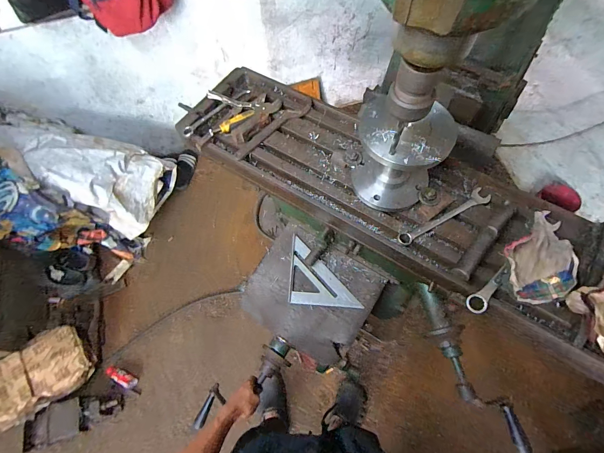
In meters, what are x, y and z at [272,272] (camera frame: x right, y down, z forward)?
(-0.076, 0.117, 0.781)

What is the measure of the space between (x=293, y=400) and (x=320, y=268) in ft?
2.874

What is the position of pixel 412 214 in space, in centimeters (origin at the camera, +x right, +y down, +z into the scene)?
(22.7, -2.4, 63.2)

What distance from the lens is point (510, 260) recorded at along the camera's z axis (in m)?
0.550

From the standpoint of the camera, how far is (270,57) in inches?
62.15

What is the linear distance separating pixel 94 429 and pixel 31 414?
9.64 inches

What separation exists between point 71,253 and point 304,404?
1.311 m

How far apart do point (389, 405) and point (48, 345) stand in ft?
4.881

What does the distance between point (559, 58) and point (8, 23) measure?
223.4 centimetres

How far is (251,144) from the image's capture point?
2.406ft

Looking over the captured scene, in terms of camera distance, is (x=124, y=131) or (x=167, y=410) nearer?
(x=167, y=410)

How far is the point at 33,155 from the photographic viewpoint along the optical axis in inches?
49.33

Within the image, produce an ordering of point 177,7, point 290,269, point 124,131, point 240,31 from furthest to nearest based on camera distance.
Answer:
1. point 124,131
2. point 240,31
3. point 177,7
4. point 290,269

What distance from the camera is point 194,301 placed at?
1.584 metres

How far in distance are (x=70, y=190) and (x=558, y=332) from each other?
5.444 feet

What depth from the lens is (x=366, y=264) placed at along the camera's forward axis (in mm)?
756

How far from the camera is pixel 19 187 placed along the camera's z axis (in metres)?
1.235

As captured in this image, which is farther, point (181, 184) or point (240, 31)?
point (181, 184)

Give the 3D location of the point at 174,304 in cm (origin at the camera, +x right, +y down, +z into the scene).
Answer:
(-66.1, 40.6, 159.0)

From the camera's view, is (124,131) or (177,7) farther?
(124,131)

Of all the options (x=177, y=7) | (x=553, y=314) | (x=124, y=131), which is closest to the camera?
(x=553, y=314)

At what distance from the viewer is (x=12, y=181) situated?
4.014 ft

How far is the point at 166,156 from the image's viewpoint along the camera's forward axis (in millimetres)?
1891
